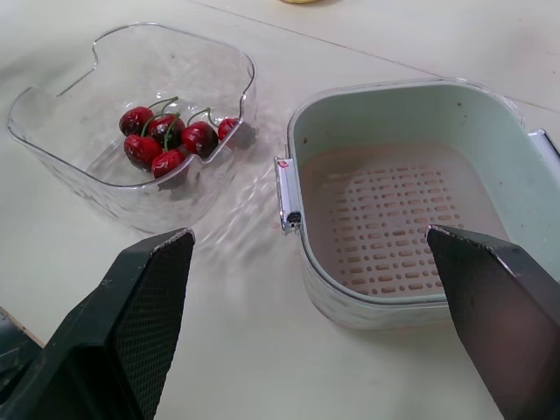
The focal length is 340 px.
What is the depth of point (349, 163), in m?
0.269
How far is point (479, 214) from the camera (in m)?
0.243
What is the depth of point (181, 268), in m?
0.088
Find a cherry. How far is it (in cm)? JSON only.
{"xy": [199, 139], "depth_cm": 28.6}
